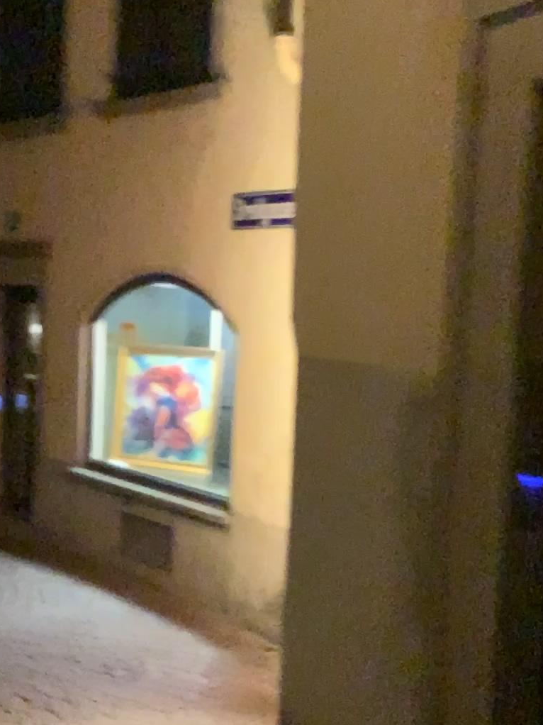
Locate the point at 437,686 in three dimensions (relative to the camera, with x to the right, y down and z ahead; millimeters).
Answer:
(483, 938, 3277)

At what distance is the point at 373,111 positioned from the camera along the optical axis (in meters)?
3.78

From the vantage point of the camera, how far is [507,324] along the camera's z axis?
10.0ft

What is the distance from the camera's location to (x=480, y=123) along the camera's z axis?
3.23m

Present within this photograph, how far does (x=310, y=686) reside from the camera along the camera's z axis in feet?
13.1

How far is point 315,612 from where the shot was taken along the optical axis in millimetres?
3954

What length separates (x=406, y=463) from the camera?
3444 millimetres

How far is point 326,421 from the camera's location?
3.85m

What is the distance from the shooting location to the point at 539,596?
308 cm

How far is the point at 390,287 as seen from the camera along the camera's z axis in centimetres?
371

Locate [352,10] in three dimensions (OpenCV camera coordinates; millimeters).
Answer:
(269, -1159, 3854)
